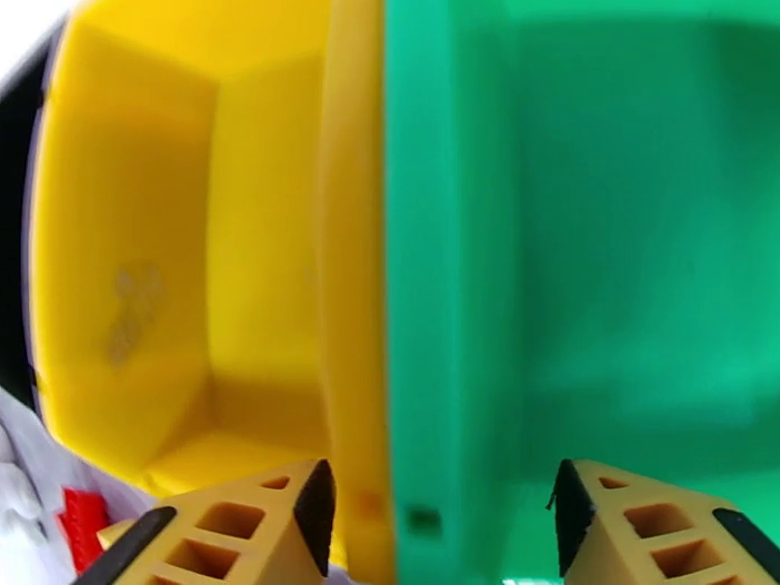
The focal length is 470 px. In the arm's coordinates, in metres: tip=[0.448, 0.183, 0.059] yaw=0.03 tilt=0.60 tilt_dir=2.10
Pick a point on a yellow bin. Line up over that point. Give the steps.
Yellow bin: at (207, 288)
Where the gripper would land: (450, 483)
Error right in the image ≈ -0.110 m
Error up in the image ≈ 0.039 m
Image right, in the arm's axes = (cos(yaw), sin(yaw)) = (cos(0.03), sin(0.03)) = (1.000, 0.030)
Image up, in the arm's axes = (-sin(yaw), cos(yaw)) = (-0.030, 1.000)
Move = error right × image right + error up × image up = -0.110 × (1.000, 0.030) + 0.039 × (-0.030, 1.000) = (-0.111, 0.036) m
Target = tip + move = (0.448, 0.183) + (-0.111, 0.036) = (0.337, 0.219) m
Distance to move = √((-0.111)² + 0.036²) = 0.117 m
Already lined up (within 0.02 m)? 0.117 ≥ 0.02, so no
